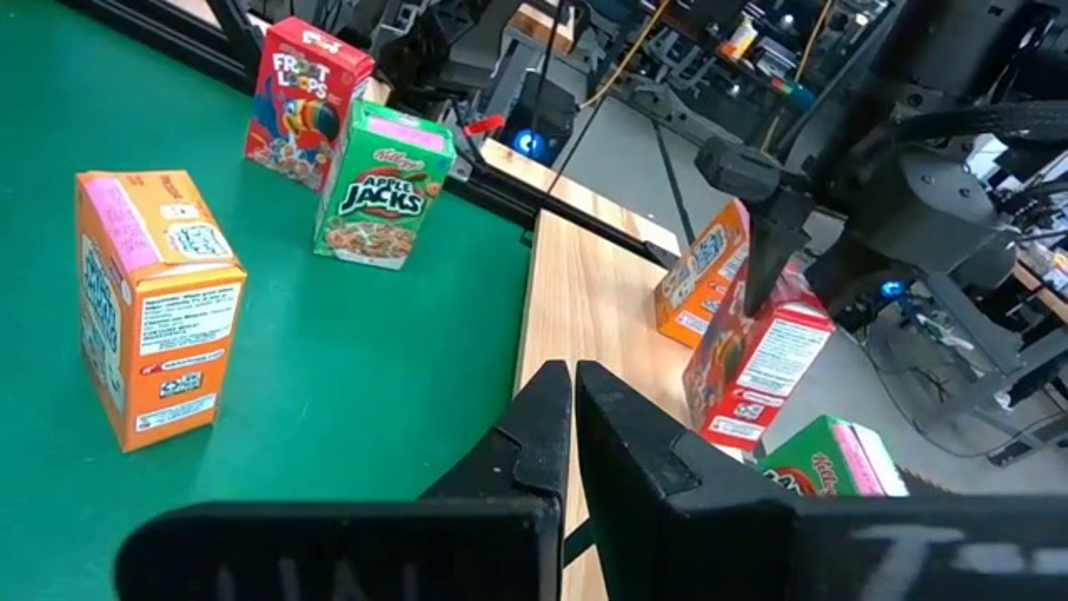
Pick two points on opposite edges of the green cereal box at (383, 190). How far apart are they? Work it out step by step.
Actual size: about 7.4 cm
Endpoints: (330, 173), (429, 205)
Size in pixels = sqrt((429 - 330)^2 + (205 - 173)^2) = 104 px
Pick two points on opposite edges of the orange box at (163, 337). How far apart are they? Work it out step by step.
Actual size: about 13.2 cm
Endpoints: (158, 172), (167, 437)
Size in pixels = sqrt((167 - 158)^2 + (437 - 172)^2) = 265 px
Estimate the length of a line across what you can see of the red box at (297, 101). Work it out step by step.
Actual size: about 12.5 cm
Endpoints: (268, 168), (328, 33)
Size in pixels = sqrt((328 - 268)^2 + (168 - 33)^2) = 148 px
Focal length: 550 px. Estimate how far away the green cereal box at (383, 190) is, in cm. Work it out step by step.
Depth = focal length * actual size / size in pixels = 550 * 7.4 / 104 = 39.1 cm
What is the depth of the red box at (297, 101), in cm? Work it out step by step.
Depth = focal length * actual size / size in pixels = 550 * 12.5 / 148 = 46.5 cm
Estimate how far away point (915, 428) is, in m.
2.551
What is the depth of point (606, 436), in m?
0.079
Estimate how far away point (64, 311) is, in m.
0.307
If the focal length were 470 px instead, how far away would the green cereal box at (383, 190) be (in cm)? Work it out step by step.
Depth = focal length * actual size / size in pixels = 470 * 7.4 / 104 = 33.4 cm
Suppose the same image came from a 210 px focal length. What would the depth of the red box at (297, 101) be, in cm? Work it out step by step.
Depth = focal length * actual size / size in pixels = 210 * 12.5 / 148 = 17.7 cm
